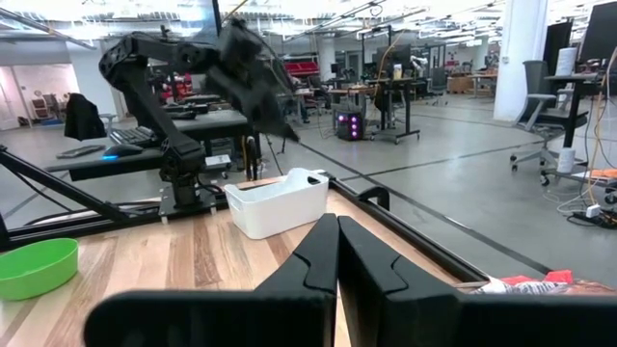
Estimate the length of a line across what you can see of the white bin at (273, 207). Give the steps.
Physical size: about 19.9 cm
Edge pixels: (232, 214), (327, 191)
Apparent size = sqrt((327 - 232)^2 + (214 - 191)^2) = 98 px
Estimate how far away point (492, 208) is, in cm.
256.9
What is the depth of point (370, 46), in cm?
552.0
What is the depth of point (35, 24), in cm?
432.7
